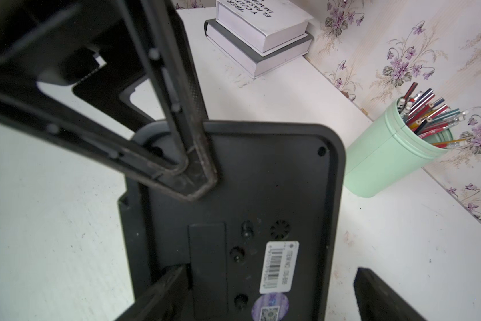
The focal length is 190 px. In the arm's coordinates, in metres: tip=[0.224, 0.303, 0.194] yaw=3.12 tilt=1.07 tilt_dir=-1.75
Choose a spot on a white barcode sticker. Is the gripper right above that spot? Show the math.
White barcode sticker: pixel (281, 251)
Where the gripper would land: (265, 279)
Error right in the image ~ 0.007 m
Error up in the image ~ 0.011 m
Image right, in the arm's axes = (cos(yaw), sin(yaw)) = (cos(3.12), sin(3.12)) = (-1.000, 0.022)
Image up, in the arm's axes = (-sin(yaw), cos(yaw)) = (-0.022, -1.000)
Move = error right * image right + error up * image up = 0.007 * (-1.000, 0.022) + 0.011 * (-0.022, -1.000) = (-0.007, -0.011) m
Target = tip + move = (0.224, 0.303) + (-0.007, -0.011) = (0.217, 0.292) m
Length of the move = sqrt((-0.007)**2 + (-0.011)**2) = 0.013 m
Lined up (within 0.02 m)? 0.013 < 0.02, so yes
